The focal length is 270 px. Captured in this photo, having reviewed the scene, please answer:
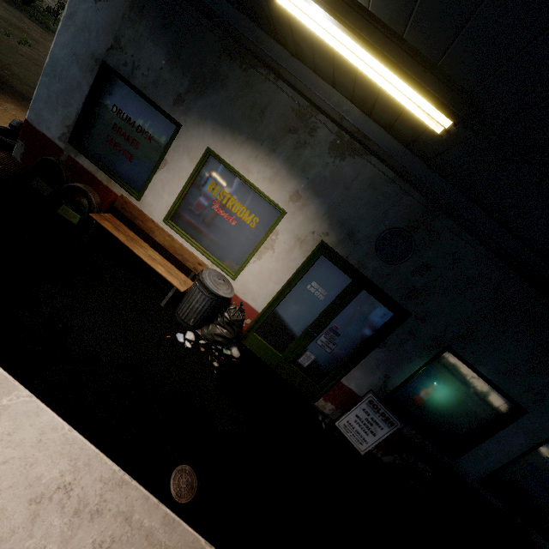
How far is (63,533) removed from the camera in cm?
194

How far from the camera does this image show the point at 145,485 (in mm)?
2635

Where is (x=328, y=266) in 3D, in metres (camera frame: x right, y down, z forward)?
(0.95, -0.14, 4.78)

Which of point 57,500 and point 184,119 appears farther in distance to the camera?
point 184,119

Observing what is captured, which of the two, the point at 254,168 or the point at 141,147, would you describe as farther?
the point at 141,147

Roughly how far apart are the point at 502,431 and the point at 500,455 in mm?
495

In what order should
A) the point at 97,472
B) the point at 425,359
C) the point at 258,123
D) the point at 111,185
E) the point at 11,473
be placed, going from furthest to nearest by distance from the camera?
the point at 111,185, the point at 425,359, the point at 258,123, the point at 97,472, the point at 11,473

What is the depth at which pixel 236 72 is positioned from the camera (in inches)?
168

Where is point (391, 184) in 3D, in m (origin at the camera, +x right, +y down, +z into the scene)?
(1.79, -1.38, 4.20)

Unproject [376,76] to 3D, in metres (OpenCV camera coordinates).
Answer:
(0.88, -1.71, 2.38)

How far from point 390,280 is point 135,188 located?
4.85 m

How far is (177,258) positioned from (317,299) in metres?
2.65

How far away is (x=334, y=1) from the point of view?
7.03 ft

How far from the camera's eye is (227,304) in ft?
16.0

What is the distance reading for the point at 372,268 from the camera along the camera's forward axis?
4.54 m

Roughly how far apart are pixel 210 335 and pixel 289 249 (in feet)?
6.70

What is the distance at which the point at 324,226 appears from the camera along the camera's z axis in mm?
4539

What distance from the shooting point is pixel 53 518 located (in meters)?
1.97

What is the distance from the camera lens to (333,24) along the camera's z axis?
2.31 m

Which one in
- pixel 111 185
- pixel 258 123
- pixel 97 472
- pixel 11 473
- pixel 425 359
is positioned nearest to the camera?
pixel 11 473

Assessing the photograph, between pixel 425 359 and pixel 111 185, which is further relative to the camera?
pixel 111 185

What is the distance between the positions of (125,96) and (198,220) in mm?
2423

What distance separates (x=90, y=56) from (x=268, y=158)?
11.6ft
